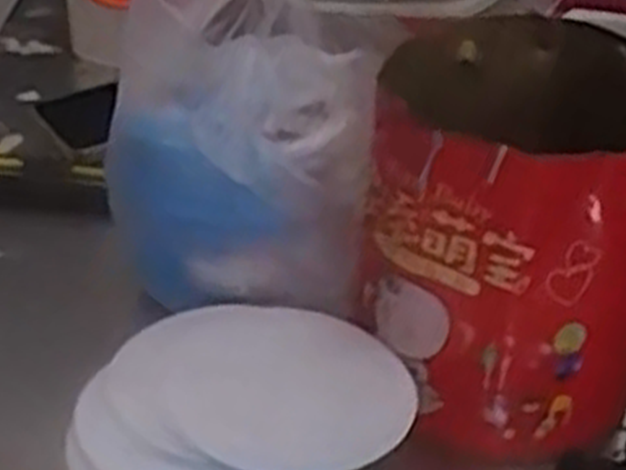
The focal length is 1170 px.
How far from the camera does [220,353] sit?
0.593 m

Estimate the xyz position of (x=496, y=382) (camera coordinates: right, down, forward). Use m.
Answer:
(0.092, 0.074, 0.580)

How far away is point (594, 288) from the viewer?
0.553 m

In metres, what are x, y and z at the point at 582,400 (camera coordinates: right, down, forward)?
(0.139, 0.085, 0.592)

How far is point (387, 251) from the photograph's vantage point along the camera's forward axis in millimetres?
574

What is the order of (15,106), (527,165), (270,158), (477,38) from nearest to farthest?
(527,165) → (270,158) → (477,38) → (15,106)

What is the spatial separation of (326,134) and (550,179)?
160mm

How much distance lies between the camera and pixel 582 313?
0.559 meters

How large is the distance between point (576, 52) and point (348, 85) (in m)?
0.125

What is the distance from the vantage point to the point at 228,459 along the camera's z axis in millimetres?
536

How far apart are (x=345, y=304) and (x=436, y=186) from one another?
113 mm

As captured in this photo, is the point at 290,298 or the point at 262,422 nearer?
the point at 262,422

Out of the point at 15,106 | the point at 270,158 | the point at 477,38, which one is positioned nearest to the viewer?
the point at 270,158

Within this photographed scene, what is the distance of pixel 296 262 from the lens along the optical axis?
0.620 metres

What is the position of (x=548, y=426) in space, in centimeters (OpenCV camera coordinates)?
(12.2, 9.9, 59.5)

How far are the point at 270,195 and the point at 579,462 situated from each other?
21.3 centimetres

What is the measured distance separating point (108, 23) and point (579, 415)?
488 millimetres

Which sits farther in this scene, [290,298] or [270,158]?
[290,298]

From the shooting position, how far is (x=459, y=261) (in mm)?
550

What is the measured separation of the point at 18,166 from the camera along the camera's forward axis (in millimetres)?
767

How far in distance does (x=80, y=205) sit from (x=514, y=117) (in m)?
0.282

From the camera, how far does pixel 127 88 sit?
0.623m
